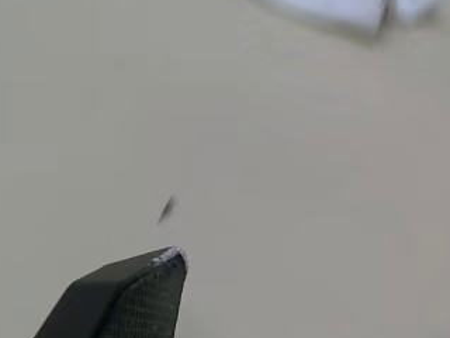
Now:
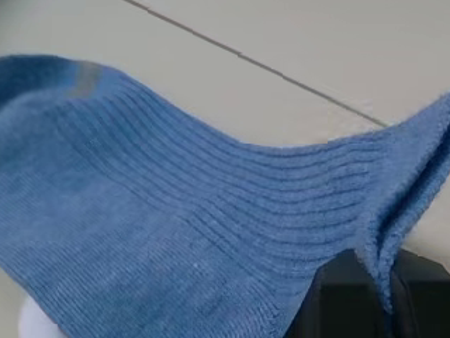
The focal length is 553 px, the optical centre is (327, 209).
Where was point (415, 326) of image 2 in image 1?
on the gripper
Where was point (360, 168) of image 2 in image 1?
out of view
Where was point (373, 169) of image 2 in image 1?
out of view
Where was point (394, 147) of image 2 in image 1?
out of view
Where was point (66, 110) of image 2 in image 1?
out of view
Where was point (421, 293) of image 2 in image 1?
on the gripper
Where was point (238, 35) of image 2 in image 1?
out of view
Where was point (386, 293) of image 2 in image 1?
on the gripper
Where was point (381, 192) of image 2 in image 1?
out of view
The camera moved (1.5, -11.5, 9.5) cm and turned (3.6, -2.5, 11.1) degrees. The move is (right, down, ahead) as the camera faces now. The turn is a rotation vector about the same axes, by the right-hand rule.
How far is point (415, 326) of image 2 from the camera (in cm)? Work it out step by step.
In image 1: it moves with the camera, so can't triangulate
Depth by eye ≈ 6.8 cm
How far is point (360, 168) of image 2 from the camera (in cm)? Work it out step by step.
In image 1: out of view, so can't triangulate
Depth by eye ≈ 12.2 cm
